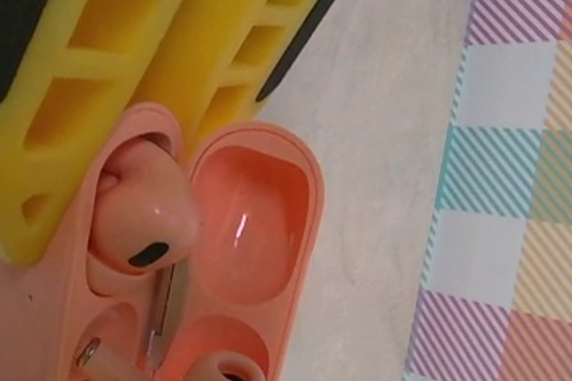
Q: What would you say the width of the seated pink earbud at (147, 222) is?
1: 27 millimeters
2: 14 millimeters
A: 2
